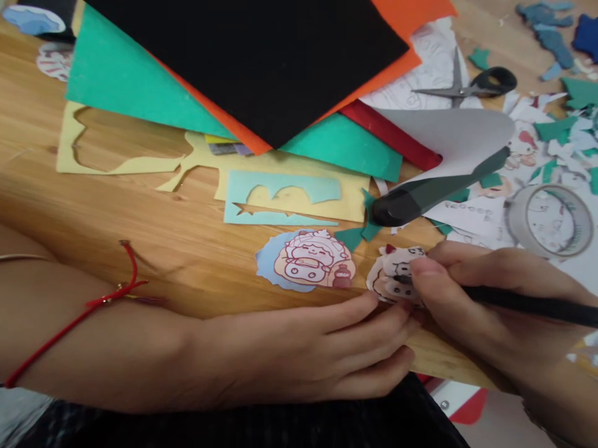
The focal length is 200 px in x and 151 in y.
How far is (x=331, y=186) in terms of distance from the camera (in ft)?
0.483

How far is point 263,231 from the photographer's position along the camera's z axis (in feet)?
0.440

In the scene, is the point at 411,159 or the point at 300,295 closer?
the point at 300,295

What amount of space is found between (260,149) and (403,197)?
10.3 cm

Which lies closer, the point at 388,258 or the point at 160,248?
the point at 160,248

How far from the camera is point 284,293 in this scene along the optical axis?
13.2 cm

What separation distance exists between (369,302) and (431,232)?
0.307 ft

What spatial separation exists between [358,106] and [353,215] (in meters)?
0.098

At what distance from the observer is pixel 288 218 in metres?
0.137

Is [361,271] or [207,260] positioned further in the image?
[361,271]

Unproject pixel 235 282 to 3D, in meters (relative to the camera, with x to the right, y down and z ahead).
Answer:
(-0.042, 0.051, 0.126)

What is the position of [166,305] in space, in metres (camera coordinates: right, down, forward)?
(-0.081, 0.067, 0.115)

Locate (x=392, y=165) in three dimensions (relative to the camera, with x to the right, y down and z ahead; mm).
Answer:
(70, -60, 154)

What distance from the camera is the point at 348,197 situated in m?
0.149

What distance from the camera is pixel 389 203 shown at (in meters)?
0.137

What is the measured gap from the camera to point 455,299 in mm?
96

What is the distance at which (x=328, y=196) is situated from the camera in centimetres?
14.5

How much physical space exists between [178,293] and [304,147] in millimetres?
146

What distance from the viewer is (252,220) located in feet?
0.430

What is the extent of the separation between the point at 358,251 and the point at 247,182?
0.105m

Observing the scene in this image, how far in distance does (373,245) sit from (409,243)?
3.0 cm
